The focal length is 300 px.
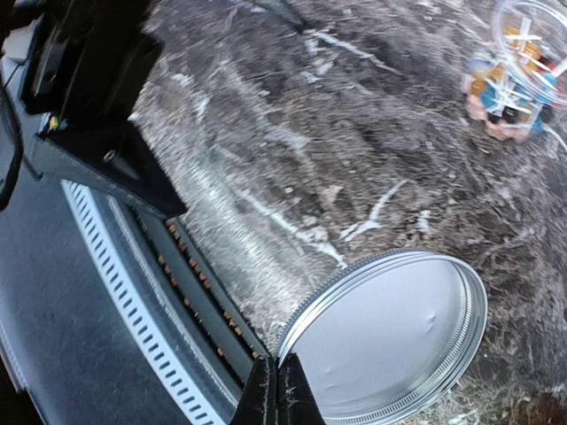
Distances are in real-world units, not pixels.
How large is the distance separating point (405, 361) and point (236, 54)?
0.978ft

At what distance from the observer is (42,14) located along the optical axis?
0.255 ft

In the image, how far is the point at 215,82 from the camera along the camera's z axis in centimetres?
28.3

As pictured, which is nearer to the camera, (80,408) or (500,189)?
(500,189)

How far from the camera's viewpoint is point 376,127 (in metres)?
0.24

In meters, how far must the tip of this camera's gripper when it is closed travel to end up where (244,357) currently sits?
0.18

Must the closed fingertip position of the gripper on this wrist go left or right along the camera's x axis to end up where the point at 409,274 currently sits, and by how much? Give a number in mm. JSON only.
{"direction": "right", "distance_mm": 45}

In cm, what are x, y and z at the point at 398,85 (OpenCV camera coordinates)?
(10.8, -11.2, 23.5)

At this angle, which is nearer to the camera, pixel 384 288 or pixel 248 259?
pixel 384 288

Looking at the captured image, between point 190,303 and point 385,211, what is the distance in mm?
194

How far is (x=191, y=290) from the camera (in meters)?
0.27

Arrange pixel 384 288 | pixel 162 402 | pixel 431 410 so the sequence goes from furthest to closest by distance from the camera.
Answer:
pixel 162 402
pixel 431 410
pixel 384 288

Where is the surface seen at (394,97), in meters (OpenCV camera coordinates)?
(0.103, -0.099, 0.235)

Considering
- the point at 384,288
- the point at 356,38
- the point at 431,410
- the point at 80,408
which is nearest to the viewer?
the point at 384,288

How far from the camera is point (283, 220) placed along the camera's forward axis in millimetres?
254

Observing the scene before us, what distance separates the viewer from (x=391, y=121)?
235 mm

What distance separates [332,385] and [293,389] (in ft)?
0.13

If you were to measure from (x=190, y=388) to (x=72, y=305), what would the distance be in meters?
0.19

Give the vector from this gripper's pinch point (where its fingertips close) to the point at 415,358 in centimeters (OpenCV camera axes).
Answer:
(5.8, 0.8, 1.4)

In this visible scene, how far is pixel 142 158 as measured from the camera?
0.14 metres

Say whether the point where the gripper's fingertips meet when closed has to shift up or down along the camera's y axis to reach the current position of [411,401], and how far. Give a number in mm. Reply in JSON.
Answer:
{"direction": "down", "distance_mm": 33}

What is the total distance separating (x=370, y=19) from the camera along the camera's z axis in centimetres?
24.5

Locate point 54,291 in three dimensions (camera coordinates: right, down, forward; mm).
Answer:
(-299, 107, 327)

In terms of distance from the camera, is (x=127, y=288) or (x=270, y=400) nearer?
(x=270, y=400)

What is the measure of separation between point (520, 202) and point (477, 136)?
6.8cm

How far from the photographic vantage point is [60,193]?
33.5 centimetres

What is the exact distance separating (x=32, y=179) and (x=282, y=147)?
0.39 metres
